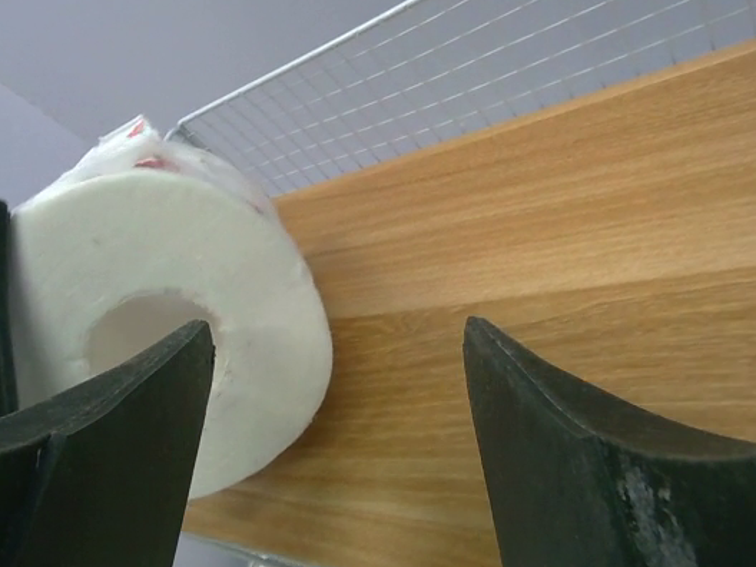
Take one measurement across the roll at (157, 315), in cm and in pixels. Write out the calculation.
Physical size ~ 10.7 cm
Endpoints: (11, 237), (319, 402)
Apparent size = sqrt((319 - 11)**2 + (402 - 237)**2) = 349 px
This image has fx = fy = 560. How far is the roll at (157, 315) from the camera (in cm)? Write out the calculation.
Depth = focal length * physical size / apparent size = 560 * 10.7 / 349 = 17.2 cm
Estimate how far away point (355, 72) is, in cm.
25.7
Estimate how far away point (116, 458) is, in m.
0.09
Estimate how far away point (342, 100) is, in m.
0.28
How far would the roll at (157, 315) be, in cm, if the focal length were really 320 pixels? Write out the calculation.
Depth = focal length * physical size / apparent size = 320 * 10.7 / 349 = 9.8 cm
